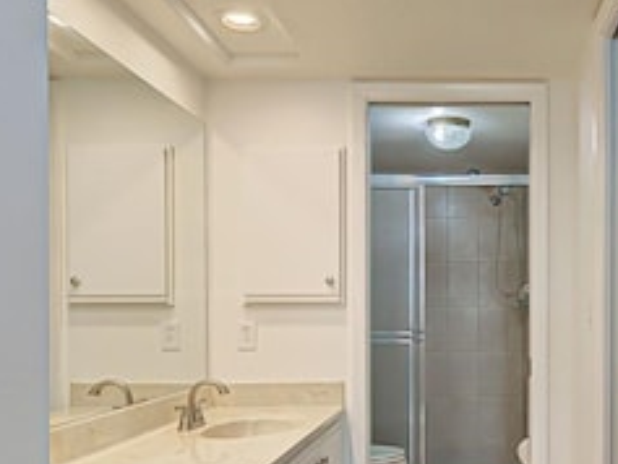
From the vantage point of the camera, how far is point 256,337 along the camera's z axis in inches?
132

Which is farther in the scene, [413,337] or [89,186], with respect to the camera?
[413,337]

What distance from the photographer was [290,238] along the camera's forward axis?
3.33 metres

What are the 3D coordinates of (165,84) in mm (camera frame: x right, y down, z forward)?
(-486, -518, 3048)

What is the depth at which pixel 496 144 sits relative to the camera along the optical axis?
441 cm

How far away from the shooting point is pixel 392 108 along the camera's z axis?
365 centimetres

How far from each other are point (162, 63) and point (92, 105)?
480 millimetres

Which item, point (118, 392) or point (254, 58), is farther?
point (254, 58)

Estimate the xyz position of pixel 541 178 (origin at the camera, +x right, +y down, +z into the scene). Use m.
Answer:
(1.01, -0.24, 3.14)

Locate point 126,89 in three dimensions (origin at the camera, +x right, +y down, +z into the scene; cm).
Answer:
(-56, -45, 277)

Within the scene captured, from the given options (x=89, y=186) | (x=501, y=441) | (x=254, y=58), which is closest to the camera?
(x=89, y=186)

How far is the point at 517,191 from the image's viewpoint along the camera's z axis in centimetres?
461

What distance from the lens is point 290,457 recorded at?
2.25 m

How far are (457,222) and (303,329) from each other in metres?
1.76

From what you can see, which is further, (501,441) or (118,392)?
(501,441)

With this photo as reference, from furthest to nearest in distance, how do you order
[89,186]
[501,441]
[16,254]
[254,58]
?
[501,441] > [254,58] > [89,186] > [16,254]

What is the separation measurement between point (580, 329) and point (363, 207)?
1.09 m

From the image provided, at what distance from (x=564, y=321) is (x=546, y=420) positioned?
0.45 m

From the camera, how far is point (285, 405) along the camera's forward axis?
326cm

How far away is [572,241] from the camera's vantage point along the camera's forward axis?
3.07 metres

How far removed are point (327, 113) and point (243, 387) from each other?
1252 millimetres

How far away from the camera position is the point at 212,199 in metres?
3.46

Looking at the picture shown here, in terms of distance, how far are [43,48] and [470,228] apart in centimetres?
406
